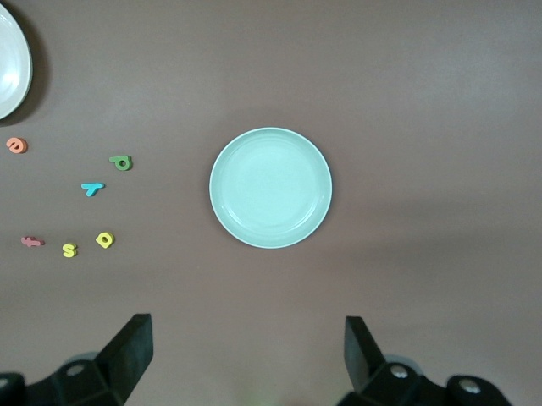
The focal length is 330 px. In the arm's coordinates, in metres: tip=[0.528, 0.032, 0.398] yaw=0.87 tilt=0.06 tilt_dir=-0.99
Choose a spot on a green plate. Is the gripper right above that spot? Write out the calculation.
Green plate: pixel (269, 189)
Spot straight below the gripper: (268, 198)
Error right in the image ≈ 0.003 m
Error up in the image ≈ 0.017 m
Image right, in the arm's axes = (cos(yaw), sin(yaw)) = (cos(0.87), sin(0.87)) = (0.645, 0.764)
Image up, in the arm's axes = (-sin(yaw), cos(yaw)) = (-0.764, 0.645)
Move = error right * image right + error up * image up = 0.003 * (0.645, 0.764) + 0.017 * (-0.764, 0.645) = (-0.011, 0.013) m
Goal = tip + move = (0.528, 0.032) + (-0.011, 0.013) = (0.517, 0.045) m
Distance to move = sqrt((-0.011)^2 + 0.013^2) = 0.017 m
Lined up (within 0.02 m)? 0.017 < 0.02, so yes
